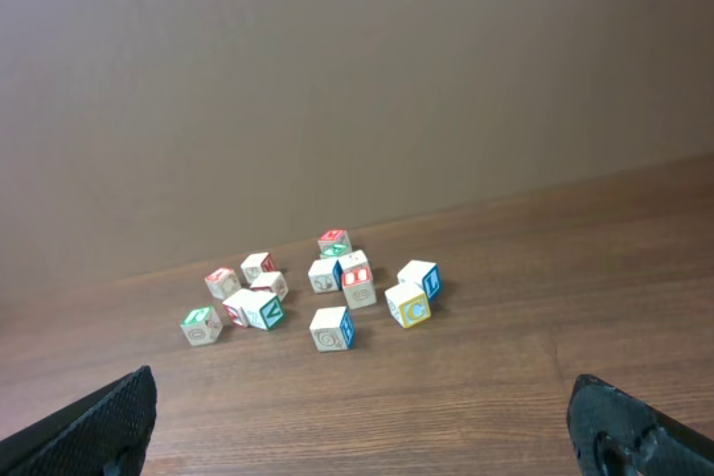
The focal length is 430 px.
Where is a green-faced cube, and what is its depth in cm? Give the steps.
Position in the image: (200, 324)
Endpoints: (194, 311), (210, 343)
Span in the image = √((210 − 194)² + (343 − 311)²) = 36 px
Actual span ≈ 4.0 cm
Distance from the camera = focal length × actual span ÷ span in the image = 430 × 4.0 ÷ 36 = 47.8 cm
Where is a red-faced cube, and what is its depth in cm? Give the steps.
Position in the image: (358, 290)
Endpoints: (354, 269), (362, 305)
Span in the image = √((362 − 354)² + (305 − 269)²) = 37 px
Actual span ≈ 3.9 cm
Distance from the camera = focal length × actual span ÷ span in the image = 430 × 3.9 ÷ 37 = 45.3 cm
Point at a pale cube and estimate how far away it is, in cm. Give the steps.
Position in the image: (332, 325)
Endpoints: (311, 331), (353, 327)
Span in the image = √((353 − 311)² + (331 − 327)²) = 42 px
Actual span ≈ 3.9 cm
Distance from the camera = focal length × actual span ÷ span in the image = 430 × 3.9 ÷ 42 = 39.9 cm
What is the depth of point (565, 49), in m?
0.510
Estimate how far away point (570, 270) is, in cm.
41.5
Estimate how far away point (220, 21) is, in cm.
53.1
